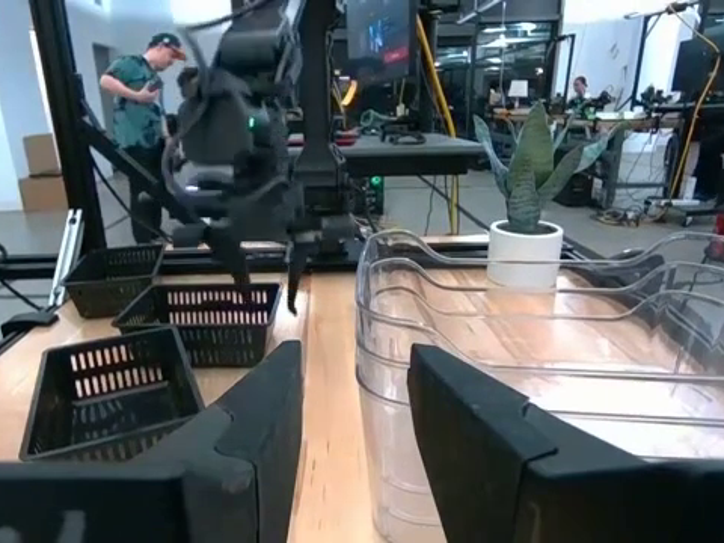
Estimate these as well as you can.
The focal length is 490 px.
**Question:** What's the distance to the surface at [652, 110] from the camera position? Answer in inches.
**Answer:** ~150 inches

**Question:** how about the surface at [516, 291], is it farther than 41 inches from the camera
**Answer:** No

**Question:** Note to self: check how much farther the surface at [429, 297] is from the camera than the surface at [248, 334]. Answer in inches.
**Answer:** ~7 inches

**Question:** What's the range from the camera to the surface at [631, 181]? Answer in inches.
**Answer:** ~156 inches

